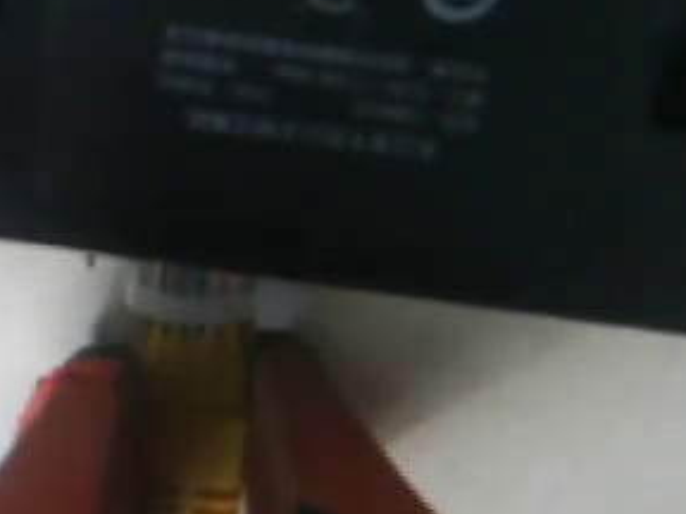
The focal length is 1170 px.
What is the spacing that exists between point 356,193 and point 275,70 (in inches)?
0.47

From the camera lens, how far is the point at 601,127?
9.3 centimetres

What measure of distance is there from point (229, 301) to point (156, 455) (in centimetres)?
1.7

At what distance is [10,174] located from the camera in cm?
8.9

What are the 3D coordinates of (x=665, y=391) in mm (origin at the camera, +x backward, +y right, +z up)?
(-133, 33, -14)

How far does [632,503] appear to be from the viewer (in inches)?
5.44

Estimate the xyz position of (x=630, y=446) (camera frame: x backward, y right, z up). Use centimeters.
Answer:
(-13.5, 3.0, -2.0)

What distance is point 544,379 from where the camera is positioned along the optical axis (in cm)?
13.1

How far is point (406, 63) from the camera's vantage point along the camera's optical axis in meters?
0.089

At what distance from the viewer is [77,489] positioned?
3.47 inches

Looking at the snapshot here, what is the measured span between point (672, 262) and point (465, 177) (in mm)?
18

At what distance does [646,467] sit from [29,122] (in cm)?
8.1

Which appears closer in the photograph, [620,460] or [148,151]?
[148,151]

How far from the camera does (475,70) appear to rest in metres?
0.090

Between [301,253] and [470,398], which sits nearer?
[301,253]

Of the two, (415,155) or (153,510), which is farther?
(153,510)

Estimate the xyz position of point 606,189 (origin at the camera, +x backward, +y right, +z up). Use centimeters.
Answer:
(-9.5, 2.0, 0.5)

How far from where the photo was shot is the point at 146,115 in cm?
8.8

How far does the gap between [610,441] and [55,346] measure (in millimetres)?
60

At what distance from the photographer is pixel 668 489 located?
0.138 metres

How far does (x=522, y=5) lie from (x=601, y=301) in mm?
26
